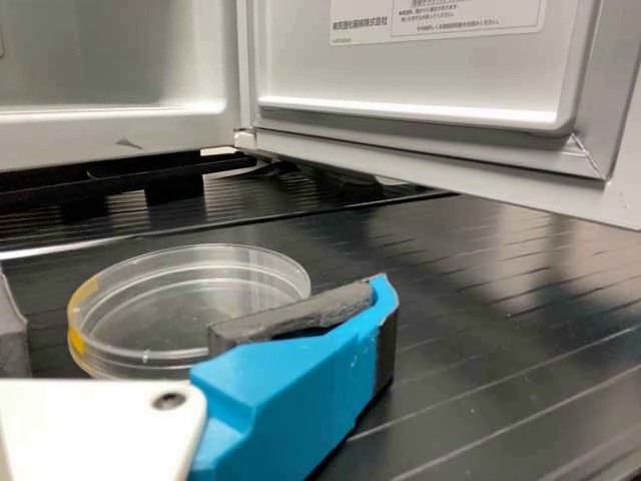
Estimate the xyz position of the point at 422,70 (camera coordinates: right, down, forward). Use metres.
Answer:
(0.062, -0.097, 0.265)

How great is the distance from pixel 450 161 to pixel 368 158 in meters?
0.07

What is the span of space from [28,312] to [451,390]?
0.18 metres

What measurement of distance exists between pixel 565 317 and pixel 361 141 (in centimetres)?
17.1

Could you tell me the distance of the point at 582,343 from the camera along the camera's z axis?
0.595ft

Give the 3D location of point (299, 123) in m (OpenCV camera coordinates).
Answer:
(-0.013, -0.091, 0.362)

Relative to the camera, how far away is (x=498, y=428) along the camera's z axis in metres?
0.14

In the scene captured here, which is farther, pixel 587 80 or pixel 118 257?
pixel 118 257

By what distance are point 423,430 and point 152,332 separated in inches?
4.31

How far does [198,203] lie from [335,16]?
18.1cm

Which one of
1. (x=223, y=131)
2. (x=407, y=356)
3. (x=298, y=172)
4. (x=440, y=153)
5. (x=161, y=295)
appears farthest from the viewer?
(x=298, y=172)

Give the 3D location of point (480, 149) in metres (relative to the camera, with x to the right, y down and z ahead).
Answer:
(0.088, -0.047, 0.244)

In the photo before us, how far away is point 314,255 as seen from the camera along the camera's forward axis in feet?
0.90

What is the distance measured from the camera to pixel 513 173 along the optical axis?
9.21 inches

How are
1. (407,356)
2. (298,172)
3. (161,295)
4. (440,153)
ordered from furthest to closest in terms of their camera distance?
(298,172) > (440,153) > (161,295) > (407,356)

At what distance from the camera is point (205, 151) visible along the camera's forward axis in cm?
45.9

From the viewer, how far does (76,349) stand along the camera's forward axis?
0.516 feet

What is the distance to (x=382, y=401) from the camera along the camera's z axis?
0.15m

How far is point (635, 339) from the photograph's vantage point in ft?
0.60

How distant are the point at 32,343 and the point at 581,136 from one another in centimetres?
25.1

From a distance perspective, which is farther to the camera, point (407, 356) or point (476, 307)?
point (476, 307)

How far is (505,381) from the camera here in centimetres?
15.8

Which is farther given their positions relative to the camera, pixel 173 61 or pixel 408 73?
pixel 173 61
